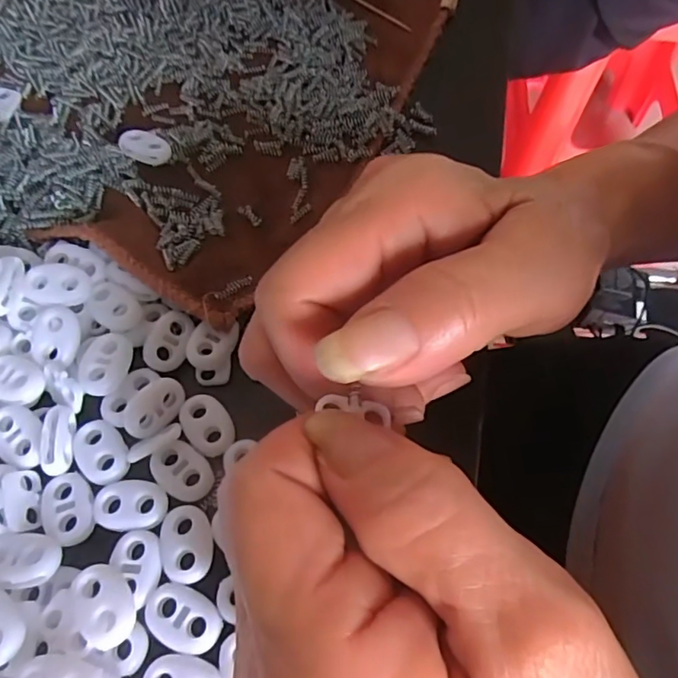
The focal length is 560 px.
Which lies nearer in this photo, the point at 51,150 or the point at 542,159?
the point at 51,150

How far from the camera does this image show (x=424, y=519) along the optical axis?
0.322ft

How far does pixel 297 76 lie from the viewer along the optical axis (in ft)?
0.887

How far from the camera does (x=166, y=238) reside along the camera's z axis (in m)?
0.220

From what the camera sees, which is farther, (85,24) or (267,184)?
(85,24)

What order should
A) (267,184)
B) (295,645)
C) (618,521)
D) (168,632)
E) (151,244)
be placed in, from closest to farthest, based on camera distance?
(295,645), (168,632), (151,244), (267,184), (618,521)

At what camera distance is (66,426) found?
0.603 ft

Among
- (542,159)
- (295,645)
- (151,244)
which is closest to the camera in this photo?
(295,645)

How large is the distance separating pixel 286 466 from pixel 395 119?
7.77 inches

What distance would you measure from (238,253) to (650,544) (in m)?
0.225

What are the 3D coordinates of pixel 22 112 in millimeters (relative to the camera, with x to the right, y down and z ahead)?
(-148, -106, 260)

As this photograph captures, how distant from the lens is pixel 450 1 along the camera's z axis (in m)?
0.305

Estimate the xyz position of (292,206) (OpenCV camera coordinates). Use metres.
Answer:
(-0.019, -0.056, 0.234)

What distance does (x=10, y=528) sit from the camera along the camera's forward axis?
167 mm

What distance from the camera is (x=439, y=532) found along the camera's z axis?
0.097 metres

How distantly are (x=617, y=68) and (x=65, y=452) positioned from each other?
151.0cm

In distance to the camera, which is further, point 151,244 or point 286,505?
point 151,244

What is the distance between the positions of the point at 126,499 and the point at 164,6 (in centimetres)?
25.6

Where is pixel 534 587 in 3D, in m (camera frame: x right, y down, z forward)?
(0.033, 0.042, 0.094)

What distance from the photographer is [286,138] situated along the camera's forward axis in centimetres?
25.3

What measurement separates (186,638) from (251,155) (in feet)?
0.623

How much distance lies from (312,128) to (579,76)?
0.852 meters

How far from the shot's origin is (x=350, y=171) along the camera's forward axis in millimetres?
245
